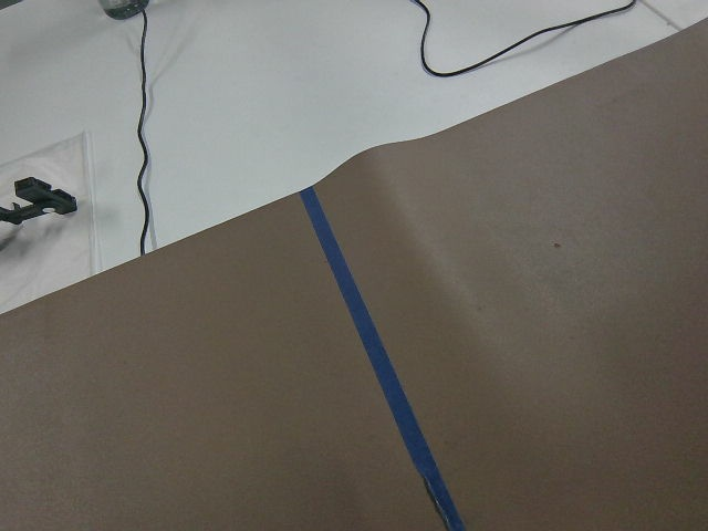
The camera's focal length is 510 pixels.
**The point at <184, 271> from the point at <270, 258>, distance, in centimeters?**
6.0 centimeters

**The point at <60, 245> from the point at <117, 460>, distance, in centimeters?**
31.6 centimeters

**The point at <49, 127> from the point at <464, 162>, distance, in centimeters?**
53.6 centimeters

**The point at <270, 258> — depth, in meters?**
0.334 meters

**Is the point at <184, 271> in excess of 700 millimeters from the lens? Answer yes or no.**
no

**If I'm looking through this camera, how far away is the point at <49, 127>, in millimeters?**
625 millimeters

